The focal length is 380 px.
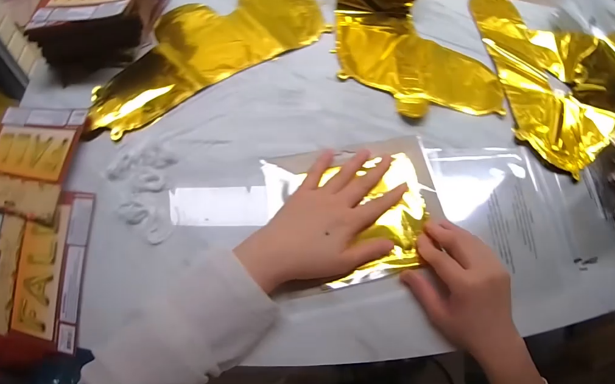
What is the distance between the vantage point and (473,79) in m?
0.493

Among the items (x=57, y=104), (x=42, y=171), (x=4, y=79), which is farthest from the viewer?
(x=4, y=79)

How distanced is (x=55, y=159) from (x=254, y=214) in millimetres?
286

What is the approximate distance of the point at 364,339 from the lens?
360 millimetres

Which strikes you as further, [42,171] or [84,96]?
[84,96]

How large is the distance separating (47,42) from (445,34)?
0.639 meters

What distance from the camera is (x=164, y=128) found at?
0.454 m

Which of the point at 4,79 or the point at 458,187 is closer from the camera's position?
the point at 458,187

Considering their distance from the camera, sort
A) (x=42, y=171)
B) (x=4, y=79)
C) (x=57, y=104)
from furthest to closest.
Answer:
(x=4, y=79) > (x=57, y=104) > (x=42, y=171)

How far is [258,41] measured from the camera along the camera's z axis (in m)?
0.514

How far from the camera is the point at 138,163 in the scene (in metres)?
0.434

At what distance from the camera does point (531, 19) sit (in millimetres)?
619

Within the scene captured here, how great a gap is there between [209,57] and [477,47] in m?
0.416

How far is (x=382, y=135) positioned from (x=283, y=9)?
0.267m

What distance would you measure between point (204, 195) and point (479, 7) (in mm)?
563

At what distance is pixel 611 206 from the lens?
1.385ft

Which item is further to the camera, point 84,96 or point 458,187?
point 84,96

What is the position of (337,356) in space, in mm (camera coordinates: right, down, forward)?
(29, 168, 355)

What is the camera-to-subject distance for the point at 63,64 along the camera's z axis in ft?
1.580

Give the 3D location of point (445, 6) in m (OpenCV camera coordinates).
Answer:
(0.240, -0.324, 0.570)

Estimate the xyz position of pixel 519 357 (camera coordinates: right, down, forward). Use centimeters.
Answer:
(21.2, 17.3, 31.1)

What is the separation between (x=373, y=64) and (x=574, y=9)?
407 mm

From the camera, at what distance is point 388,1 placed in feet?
1.764
